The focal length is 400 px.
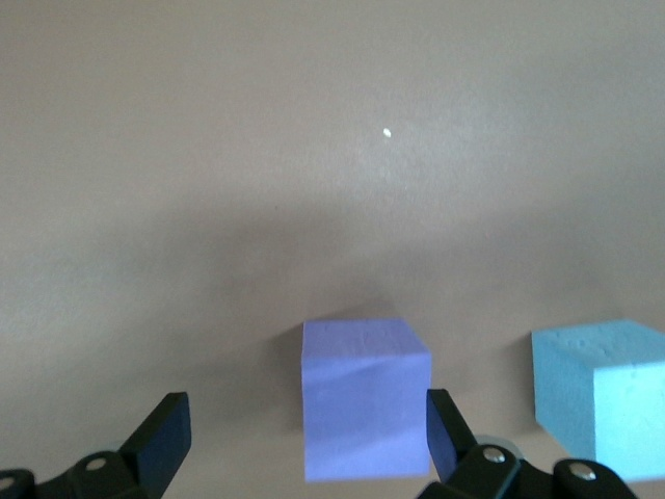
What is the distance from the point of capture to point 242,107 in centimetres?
22.2

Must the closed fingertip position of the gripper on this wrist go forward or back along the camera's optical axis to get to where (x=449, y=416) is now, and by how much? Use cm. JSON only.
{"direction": "back", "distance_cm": 3.7}

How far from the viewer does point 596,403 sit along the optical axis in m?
0.19

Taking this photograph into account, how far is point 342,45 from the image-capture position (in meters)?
0.22

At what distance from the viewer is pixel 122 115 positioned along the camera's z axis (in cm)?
22.0

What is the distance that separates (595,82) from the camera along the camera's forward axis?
228 mm

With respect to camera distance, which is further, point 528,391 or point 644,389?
point 528,391

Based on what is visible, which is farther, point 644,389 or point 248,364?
point 248,364

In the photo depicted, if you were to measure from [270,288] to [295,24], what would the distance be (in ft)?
0.48

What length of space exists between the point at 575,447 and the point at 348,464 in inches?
4.73

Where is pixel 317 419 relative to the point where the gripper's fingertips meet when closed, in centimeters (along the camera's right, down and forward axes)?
(0.3, 1.8, 2.1)

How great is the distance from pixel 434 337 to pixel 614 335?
10.1 centimetres

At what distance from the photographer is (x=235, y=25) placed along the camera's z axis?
217 mm

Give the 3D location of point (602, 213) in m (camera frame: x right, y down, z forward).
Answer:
(0.159, -0.022, 0.237)

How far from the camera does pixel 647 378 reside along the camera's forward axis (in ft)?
0.62

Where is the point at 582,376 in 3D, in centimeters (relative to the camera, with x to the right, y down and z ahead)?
(12.2, 6.2, 19.7)

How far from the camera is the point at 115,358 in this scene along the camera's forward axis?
0.24m

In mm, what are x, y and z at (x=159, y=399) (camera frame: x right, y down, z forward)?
(-106, 89, 240)

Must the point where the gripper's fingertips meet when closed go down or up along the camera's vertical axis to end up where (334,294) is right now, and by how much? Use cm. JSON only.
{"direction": "up", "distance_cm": 3.4}

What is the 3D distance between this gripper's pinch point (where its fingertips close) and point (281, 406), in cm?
9.0

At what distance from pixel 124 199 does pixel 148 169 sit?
22 millimetres

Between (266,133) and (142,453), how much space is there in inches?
6.56

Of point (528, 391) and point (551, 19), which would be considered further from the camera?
point (528, 391)

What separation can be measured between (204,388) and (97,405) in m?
0.07

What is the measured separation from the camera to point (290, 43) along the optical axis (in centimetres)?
21.9

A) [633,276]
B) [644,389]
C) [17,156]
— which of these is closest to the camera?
[644,389]

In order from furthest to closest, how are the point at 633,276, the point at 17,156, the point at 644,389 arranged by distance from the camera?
the point at 633,276 > the point at 17,156 > the point at 644,389
